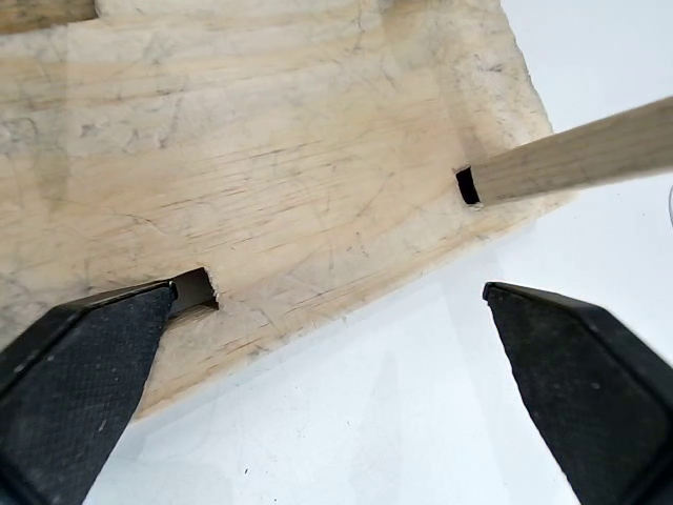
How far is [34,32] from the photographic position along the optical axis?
0.088 metres

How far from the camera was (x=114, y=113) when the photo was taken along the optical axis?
0.095 m

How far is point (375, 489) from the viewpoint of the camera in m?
0.122

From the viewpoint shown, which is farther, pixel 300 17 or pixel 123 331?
pixel 300 17

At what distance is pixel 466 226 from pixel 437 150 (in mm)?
32

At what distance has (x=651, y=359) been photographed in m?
0.054

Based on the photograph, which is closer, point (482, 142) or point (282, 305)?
point (282, 305)

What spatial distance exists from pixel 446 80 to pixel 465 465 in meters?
0.163

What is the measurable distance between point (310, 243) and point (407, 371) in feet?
0.229

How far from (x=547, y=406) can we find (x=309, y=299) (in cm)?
6.7

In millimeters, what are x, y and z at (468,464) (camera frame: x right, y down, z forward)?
(58, 82, 137)

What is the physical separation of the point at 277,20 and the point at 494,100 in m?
0.093

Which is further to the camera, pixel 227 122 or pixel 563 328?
pixel 227 122

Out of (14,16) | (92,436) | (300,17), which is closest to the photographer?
(92,436)

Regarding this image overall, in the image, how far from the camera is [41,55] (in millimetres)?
89

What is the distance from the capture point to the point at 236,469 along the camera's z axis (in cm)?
10.8

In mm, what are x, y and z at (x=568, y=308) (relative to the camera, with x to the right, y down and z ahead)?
(49, 7, 66)

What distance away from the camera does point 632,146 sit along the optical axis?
0.282ft

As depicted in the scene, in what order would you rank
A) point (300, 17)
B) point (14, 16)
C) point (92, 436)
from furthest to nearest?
point (300, 17)
point (14, 16)
point (92, 436)

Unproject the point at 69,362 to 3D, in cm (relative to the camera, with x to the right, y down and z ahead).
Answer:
(-5.0, 1.7, 6.0)

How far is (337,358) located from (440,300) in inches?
2.16

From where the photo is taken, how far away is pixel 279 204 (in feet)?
0.350

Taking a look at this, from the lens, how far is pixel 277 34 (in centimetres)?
11.5
